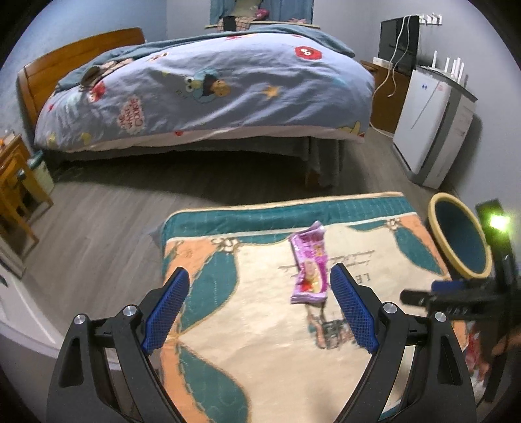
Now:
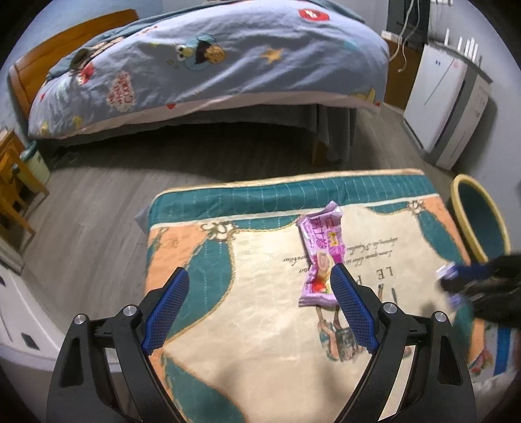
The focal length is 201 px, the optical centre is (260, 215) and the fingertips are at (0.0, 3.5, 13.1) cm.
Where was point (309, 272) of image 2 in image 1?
[299, 276]
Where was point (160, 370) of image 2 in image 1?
[174, 358]
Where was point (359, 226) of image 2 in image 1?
[340, 241]
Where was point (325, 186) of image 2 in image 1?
[312, 209]
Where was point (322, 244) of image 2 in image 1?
[309, 254]
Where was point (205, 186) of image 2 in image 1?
[213, 208]
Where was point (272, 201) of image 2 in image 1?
[269, 222]
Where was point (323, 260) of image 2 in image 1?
[310, 267]
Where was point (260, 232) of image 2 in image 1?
[260, 246]
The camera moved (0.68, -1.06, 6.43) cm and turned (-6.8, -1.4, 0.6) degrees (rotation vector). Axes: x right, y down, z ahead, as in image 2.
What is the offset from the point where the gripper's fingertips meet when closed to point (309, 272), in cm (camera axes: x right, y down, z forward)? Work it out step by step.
In image 1: (299, 276)
Lens distortion: small
Without the rotation = (299, 276) rotated by (6.8, 1.4, -0.6) degrees = (303, 251)
Disparity in y = 251 - 272 = -21 px
Pixels from centre = 251 - 215 = 36 px
Depth = (focal length * move down - pixels from centre * move ahead) / disparity = (201 * (-1.06) - 36 * 6.43) / (-21) = (-213.06 - 231.48) / (-21) = -444.54 / (-21) = 21.2 cm
Right of the camera ≈ 5.4 cm
Down from the camera ≈ 6.3 cm
From the fingertips = (right, down, depth) - fingertips = (5.4, 6.3, 21.2) - (0.0, 3.5, 13.1) = (5.4, 2.8, 8.1) cm
Would the fingertips close on that exact spot? no
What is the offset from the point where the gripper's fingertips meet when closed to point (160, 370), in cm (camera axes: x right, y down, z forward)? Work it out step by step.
In image 1: (174, 358)
Lens distortion: too large to triangulate
Depth by eye ≈ 15.2 cm
Right of the camera ≈ -11.1 cm
Down from the camera ≈ 17.4 cm
From the fingertips = (right, down, depth) - fingertips = (-11.1, 17.4, 15.2) - (0.0, 3.5, 13.1) = (-11.1, 13.9, 2.1) cm
Would the fingertips close on that exact spot? no
